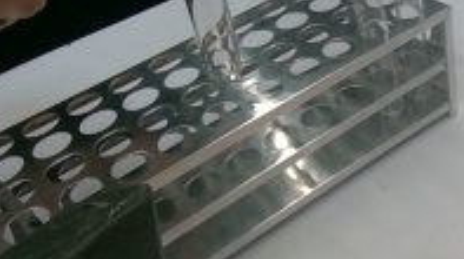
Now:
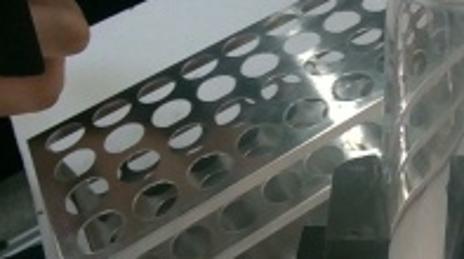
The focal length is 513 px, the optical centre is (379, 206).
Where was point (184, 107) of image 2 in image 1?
[110, 116]
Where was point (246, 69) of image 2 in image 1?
[168, 82]
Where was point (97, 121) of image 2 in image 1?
[27, 134]
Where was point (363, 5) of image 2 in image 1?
[277, 25]
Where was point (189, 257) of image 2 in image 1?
hidden
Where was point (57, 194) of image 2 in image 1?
out of view
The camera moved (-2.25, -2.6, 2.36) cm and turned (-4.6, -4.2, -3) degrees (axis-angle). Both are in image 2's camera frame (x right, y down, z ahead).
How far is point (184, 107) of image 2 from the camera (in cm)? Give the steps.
Match in image 1: (110, 116)
Lens distortion: small
Without the rotation = (110, 116) rotated by (4.6, 4.2, 3) degrees = (158, 64)
Disparity in y = 64 - 107 = -43 px
Pixels from centre = 64 - 206 = -142 px
Depth = (focal length · move down - pixels from centre · move ahead) / disparity = (513 · (-2.6) - (-142) · 2.36) / (-43) = (-1333.8 - (-335.12)) / (-43) = -998.68 / (-43) = 23.2 cm
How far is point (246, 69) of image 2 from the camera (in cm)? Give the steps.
Match in image 1: (168, 82)
Lens distortion: small
Without the rotation = (168, 82) rotated by (4.6, 4.2, 3) degrees = (214, 31)
Disparity in y = 31 - 69 = -38 px
Pixels from centre = 31 - 206 = -175 px
Depth = (focal length · move down - pixels from centre · move ahead) / disparity = (513 · (-2.6) - (-175) · 2.36) / (-38) = (-1333.8 - (-413)) / (-38) = -920.8 / (-38) = 24.2 cm
